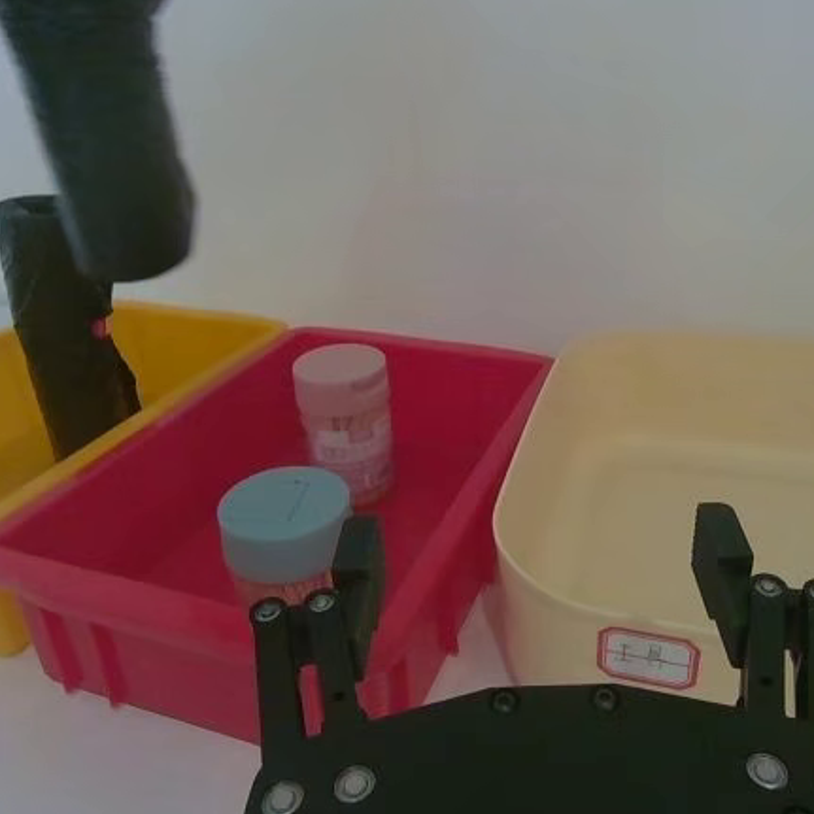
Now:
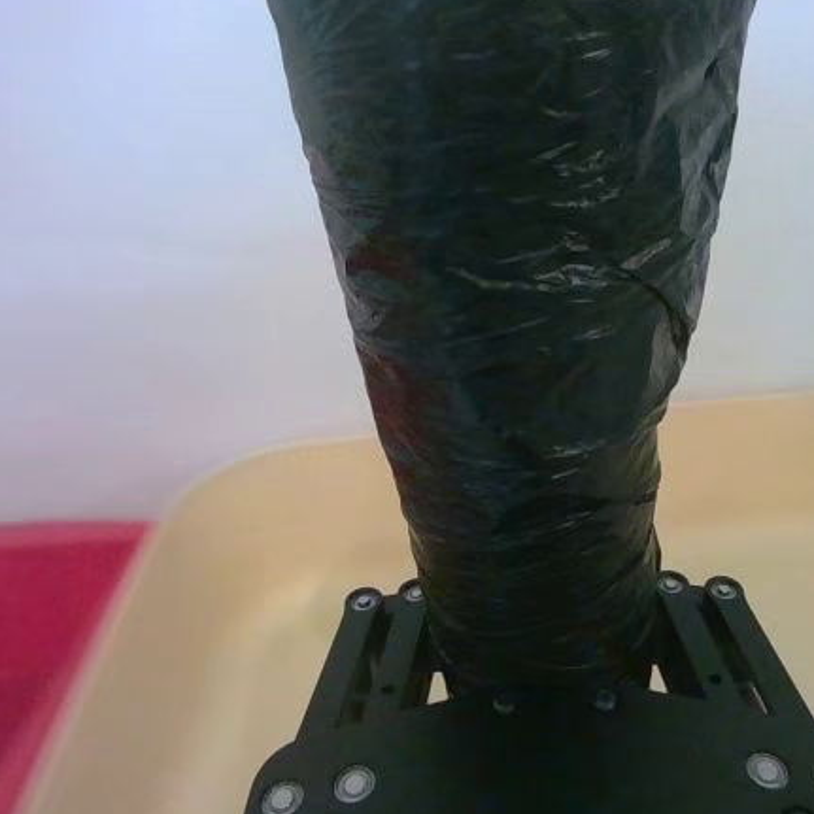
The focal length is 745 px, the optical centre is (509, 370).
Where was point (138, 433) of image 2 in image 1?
[530, 313]
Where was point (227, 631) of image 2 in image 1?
[581, 451]
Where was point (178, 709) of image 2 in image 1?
[556, 479]
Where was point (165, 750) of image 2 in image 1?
[550, 497]
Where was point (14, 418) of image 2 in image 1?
[452, 288]
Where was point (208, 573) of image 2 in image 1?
[579, 405]
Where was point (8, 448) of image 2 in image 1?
[442, 310]
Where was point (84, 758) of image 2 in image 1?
[533, 459]
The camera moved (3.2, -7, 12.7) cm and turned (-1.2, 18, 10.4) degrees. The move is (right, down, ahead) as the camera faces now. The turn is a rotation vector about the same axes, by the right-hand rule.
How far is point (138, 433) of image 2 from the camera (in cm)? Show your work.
Same point in image 1: (530, 313)
Lens distortion: small
Without the rotation = (530, 313) rotated by (1.2, -18, -10.4) degrees = (278, 313)
Shift in x = 278 - 138 = 140 px
Pixels from centre = 278 - 509 = -231 px
Depth = (focal length * move right - pixels from centre * move ahead) / shift = (745 * 3.2 - (-231) * 12.7) / 140 = (2384 - (-2933.7)) / 140 = 5317.7 / 140 = 38.0 cm
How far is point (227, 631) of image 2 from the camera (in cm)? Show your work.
Same point in image 1: (581, 451)
Lens distortion: small
Without the rotation = (581, 451) rotated by (1.2, -18, -10.4) degrees = (358, 443)
Shift in y = 443 - 631 = -188 px
Pixels from centre = 443 - 370 = 73 px
Depth = (focal length * move down - pixels from centre * move ahead) / shift = (745 * (-7) - 73 * 12.7) / (-188) = (-5215 - 927.1) / (-188) = -6142.1 / (-188) = 32.7 cm
